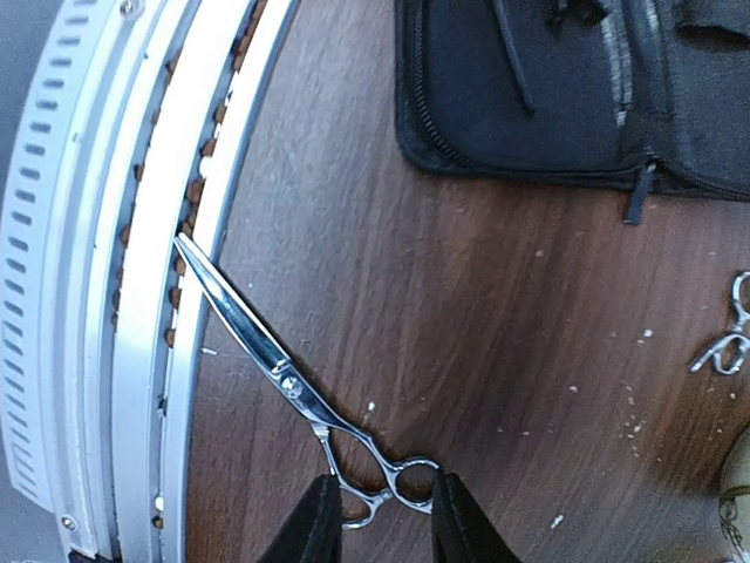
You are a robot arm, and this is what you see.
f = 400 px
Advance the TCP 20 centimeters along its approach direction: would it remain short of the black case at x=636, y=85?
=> no
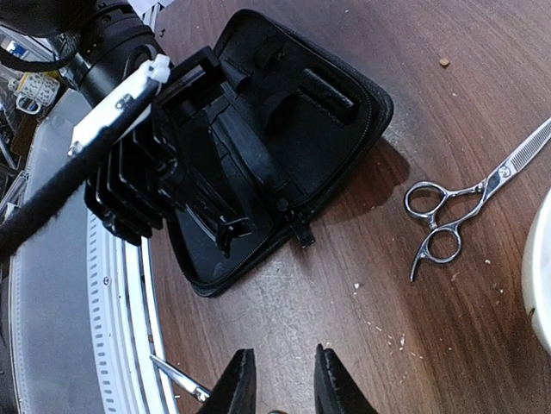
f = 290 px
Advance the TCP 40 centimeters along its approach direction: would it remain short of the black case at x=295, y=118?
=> no
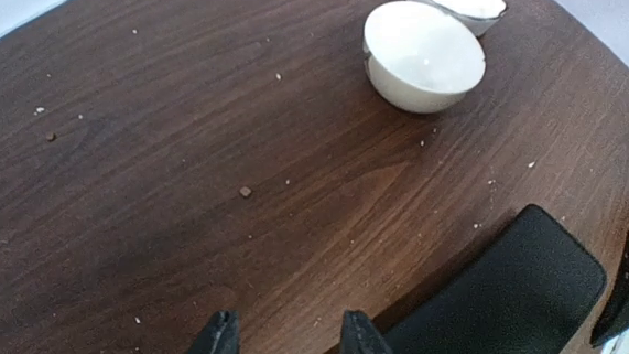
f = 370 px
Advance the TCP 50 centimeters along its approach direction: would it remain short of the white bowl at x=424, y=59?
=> no
